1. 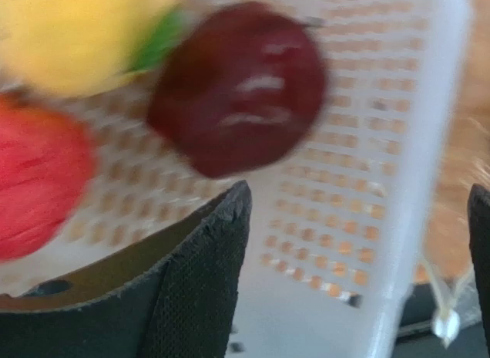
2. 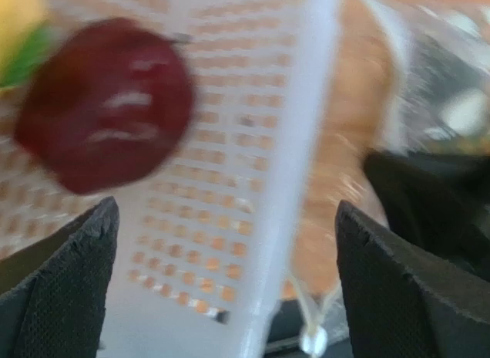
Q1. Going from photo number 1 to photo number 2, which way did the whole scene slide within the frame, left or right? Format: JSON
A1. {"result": "left"}

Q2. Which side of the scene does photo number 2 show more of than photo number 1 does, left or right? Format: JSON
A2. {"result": "right"}

